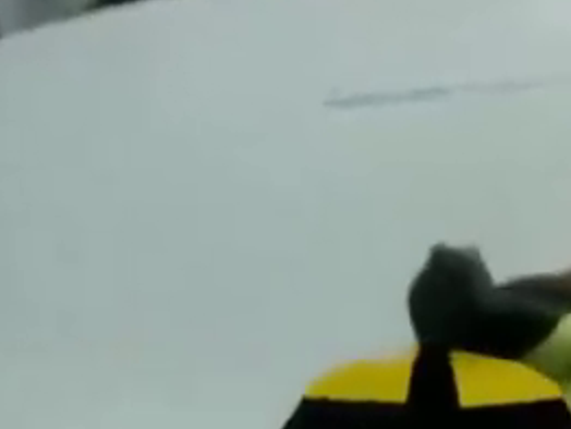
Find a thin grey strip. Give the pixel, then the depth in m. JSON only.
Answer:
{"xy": [421, 92], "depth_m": 0.461}

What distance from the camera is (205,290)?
30.3 cm

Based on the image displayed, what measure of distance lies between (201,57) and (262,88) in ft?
0.517

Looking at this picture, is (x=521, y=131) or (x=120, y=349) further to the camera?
(x=521, y=131)

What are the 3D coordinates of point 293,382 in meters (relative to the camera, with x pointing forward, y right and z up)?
(0.243, 0.000, -0.091)

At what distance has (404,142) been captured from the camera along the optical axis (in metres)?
0.394

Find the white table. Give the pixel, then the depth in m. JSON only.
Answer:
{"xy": [149, 210], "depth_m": 0.376}

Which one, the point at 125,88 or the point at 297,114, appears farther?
the point at 125,88

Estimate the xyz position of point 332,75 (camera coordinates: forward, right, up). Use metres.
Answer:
(0.520, 0.051, 0.161)

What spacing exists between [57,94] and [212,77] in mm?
253

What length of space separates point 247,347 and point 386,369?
6.76 inches

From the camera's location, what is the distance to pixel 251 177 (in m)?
0.389

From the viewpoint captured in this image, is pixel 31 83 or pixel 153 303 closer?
pixel 153 303

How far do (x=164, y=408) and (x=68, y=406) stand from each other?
0.068 meters

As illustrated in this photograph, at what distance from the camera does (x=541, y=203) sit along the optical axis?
308 millimetres

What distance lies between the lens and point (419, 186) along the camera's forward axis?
0.347 metres

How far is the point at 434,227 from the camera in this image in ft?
1.021

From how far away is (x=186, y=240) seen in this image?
341 mm

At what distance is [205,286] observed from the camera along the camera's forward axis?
30.5 centimetres
